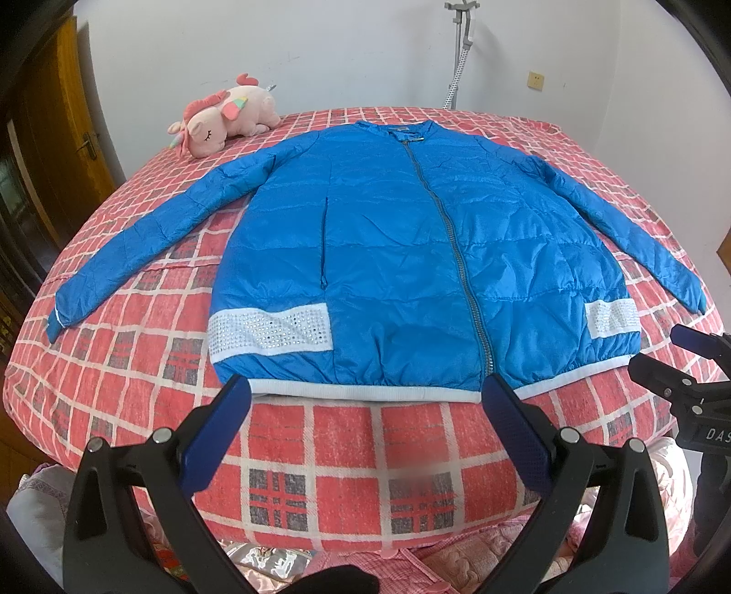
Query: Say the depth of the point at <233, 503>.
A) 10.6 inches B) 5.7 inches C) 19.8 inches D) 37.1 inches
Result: B
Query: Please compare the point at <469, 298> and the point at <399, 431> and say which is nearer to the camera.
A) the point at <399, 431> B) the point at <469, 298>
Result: A
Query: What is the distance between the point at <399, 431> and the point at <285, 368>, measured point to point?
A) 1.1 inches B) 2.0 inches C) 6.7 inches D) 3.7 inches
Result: D
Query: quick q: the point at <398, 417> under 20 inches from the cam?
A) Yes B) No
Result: A
